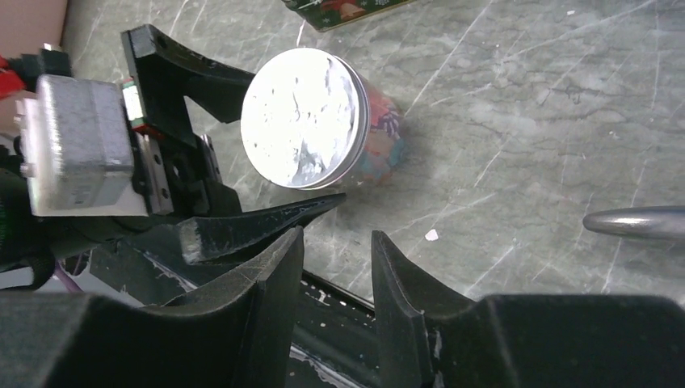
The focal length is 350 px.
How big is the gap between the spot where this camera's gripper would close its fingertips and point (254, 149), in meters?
0.096

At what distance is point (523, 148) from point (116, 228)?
0.275 meters

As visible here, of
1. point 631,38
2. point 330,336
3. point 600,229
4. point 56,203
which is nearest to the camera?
point 56,203

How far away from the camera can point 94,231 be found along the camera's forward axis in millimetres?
212

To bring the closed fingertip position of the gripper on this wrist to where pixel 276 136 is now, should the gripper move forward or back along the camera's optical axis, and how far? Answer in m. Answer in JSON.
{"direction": "forward", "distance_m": 0.060}

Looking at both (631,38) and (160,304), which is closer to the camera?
(631,38)

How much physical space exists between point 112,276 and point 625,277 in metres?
0.518

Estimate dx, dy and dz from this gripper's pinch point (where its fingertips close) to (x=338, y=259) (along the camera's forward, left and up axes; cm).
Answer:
(16.0, 0.3, -4.0)

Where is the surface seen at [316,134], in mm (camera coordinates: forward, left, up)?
(200, 19, 33)

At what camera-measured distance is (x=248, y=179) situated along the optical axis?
34.9cm

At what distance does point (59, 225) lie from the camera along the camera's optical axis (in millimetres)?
201

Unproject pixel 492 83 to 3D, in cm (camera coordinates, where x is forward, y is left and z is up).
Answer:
(25.6, -10.5, 8.0)

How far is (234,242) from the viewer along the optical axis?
194mm

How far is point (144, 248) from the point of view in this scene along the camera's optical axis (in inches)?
16.04

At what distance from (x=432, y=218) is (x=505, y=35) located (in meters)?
0.144

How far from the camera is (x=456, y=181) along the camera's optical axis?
26.7cm

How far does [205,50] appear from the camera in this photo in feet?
1.221

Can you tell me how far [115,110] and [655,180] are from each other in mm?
297

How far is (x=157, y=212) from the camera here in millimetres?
181

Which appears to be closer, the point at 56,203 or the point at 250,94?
the point at 56,203

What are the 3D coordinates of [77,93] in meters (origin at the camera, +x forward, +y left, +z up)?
(0.130, 0.102, 0.037)

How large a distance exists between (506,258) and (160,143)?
242 mm

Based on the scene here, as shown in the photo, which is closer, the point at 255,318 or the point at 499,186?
the point at 255,318

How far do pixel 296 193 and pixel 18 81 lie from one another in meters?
0.215

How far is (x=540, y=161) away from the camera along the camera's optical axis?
244mm

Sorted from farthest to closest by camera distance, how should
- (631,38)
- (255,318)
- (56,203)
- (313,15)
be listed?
1. (313,15)
2. (631,38)
3. (56,203)
4. (255,318)

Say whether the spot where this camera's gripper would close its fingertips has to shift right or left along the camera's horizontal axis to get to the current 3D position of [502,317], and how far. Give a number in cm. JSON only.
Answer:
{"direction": "right", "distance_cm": 2.0}
